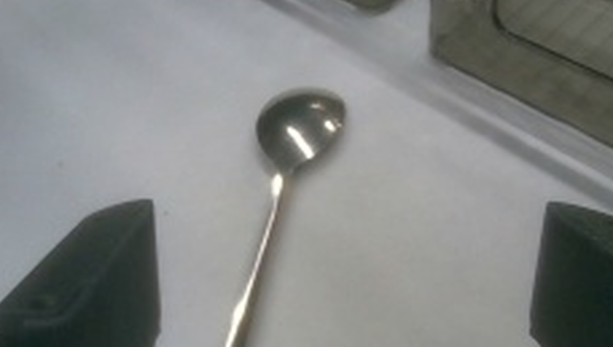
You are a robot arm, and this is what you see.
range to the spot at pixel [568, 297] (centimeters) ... 9.0
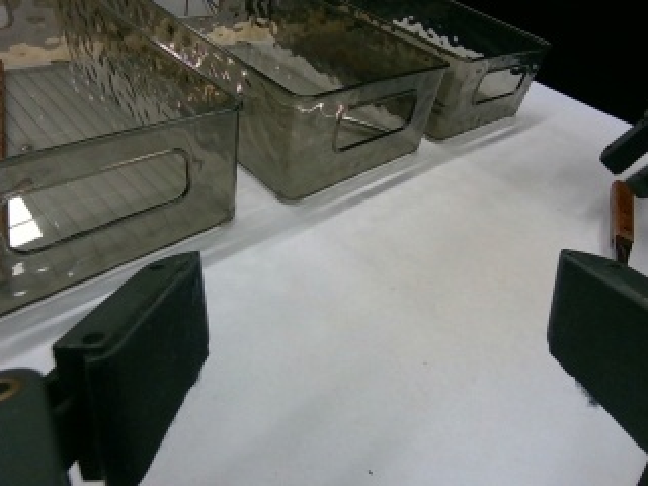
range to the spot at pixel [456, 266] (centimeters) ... 27.6
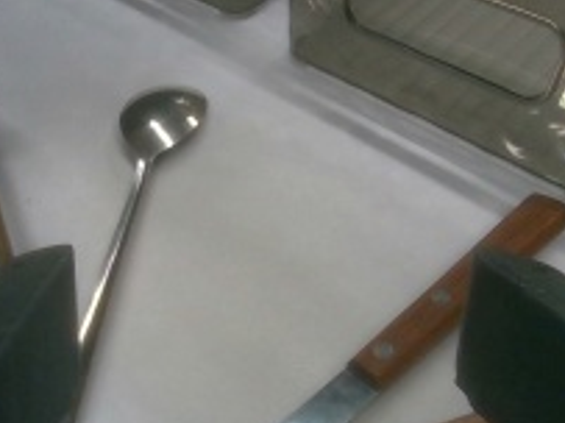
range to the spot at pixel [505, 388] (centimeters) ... 9.2
